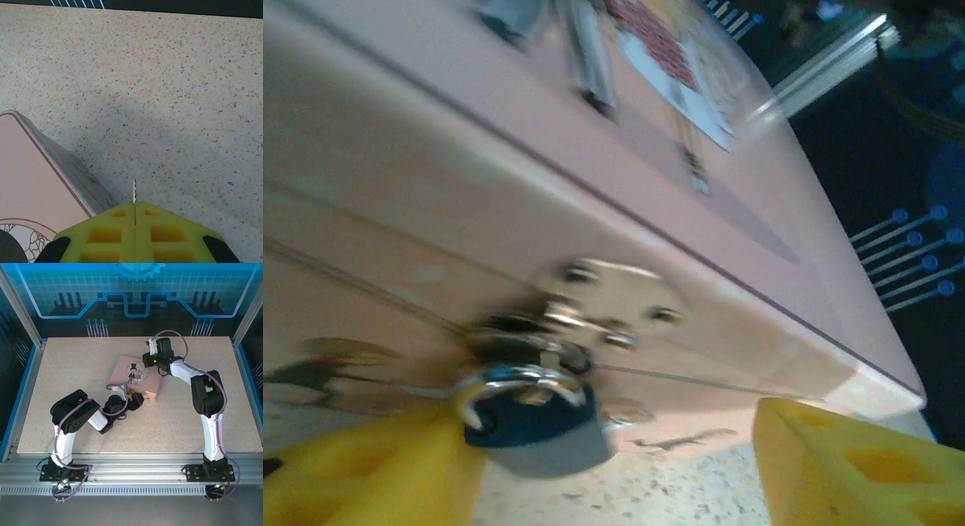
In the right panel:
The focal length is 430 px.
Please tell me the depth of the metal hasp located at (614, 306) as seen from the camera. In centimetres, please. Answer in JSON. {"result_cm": 6.3}
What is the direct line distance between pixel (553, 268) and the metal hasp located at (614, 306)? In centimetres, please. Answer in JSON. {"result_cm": 1.2}
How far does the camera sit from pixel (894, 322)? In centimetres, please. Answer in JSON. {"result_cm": 57.9}
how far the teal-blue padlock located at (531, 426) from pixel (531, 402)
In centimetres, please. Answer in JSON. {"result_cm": 0.6}
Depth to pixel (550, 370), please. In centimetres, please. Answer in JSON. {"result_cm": 7.0}
